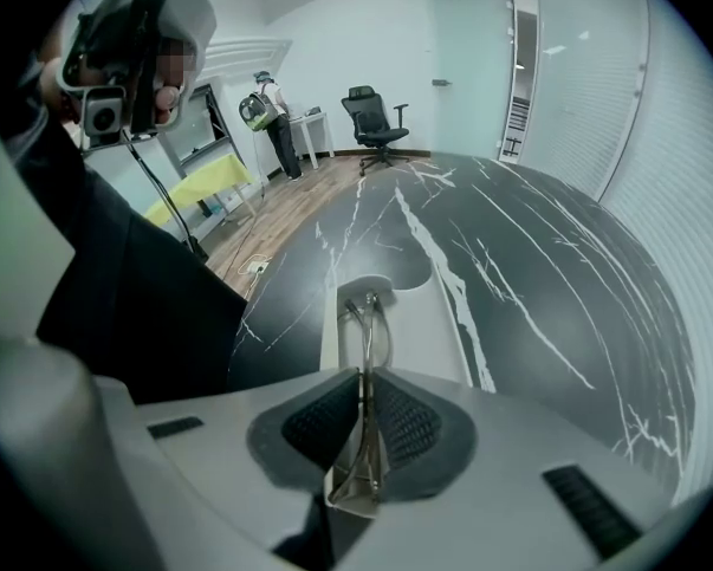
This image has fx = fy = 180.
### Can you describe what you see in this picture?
A gripper with dark textured pads is holding something thin and shiny above a dark table with white veins, in a room with an office chair and a person standing by a small white table.

### How far away does the spot at x=234, y=215 sit from the point where this was shot in m? Reply in plain English.
I'd estimate 1.9 m.

### Checking: how far is the spot at x=266, y=219 from my camera right now in m? Reply in plain English.
Estimated at 1.7 m.

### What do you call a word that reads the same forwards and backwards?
It's called a palindrome.

### The point at pixel x=428, y=320 vs the spot at x=296, y=160: is the first one farther from the camera? Return a boolean.
false

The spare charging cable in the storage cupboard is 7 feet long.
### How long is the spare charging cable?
7 feet

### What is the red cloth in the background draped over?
The cloth is actually yellow, and it's draped over a table.

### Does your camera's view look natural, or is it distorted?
It's strongly distorted, with a curved fisheye look and dark corners.

